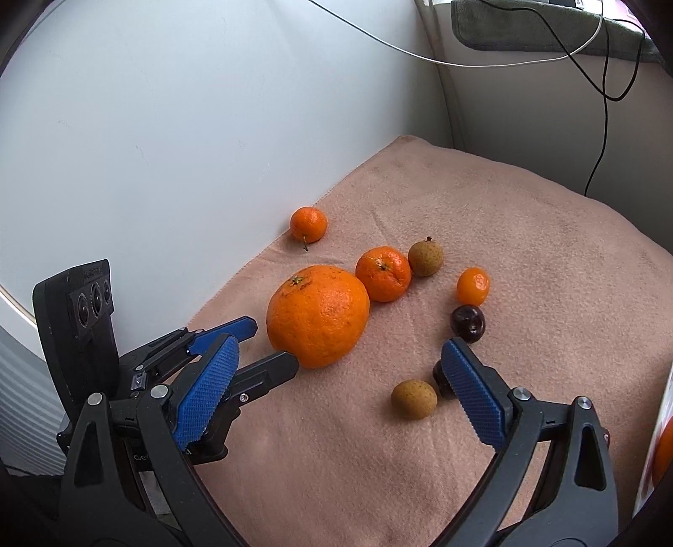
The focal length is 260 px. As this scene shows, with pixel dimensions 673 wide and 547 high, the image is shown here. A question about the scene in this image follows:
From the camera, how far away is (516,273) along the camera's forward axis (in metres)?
0.16

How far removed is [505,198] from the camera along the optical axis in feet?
0.67

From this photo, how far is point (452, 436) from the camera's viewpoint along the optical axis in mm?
119

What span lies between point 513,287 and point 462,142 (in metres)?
0.36

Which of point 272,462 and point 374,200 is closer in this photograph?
point 272,462

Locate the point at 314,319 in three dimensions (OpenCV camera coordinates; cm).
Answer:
(-1.4, 3.1, 14.8)

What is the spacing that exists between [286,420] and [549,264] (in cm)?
23.0

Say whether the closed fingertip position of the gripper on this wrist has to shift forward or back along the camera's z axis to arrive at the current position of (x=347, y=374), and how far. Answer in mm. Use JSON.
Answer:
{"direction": "forward", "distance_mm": 41}

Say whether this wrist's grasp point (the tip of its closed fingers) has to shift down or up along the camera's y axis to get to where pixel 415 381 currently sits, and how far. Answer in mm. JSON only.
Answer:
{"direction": "down", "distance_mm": 31}

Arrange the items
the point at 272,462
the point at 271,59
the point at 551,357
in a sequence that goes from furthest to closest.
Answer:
1. the point at 271,59
2. the point at 272,462
3. the point at 551,357

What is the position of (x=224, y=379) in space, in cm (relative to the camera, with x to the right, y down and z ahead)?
(-4.6, 4.6, 9.1)

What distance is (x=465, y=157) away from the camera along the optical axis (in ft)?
0.85

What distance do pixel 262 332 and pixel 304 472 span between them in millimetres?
126

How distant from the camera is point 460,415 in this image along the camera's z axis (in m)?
0.13

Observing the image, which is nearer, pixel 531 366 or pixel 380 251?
pixel 531 366

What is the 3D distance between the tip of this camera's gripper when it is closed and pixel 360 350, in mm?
58

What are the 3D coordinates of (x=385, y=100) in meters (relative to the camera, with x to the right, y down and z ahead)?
(0.062, -0.217, 0.286)

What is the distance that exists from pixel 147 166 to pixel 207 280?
0.433 feet

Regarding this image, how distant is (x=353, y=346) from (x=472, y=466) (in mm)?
113

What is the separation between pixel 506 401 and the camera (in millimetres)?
62

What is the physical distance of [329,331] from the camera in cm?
14.8

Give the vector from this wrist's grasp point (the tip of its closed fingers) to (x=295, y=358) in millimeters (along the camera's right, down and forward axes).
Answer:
(-26, 17, 13)

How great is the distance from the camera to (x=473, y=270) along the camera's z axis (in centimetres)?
16.1

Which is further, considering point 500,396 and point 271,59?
point 271,59

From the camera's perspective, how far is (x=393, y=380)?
0.16 metres

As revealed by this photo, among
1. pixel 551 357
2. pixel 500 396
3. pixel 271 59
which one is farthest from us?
pixel 271 59

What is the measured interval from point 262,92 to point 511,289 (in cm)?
26.8
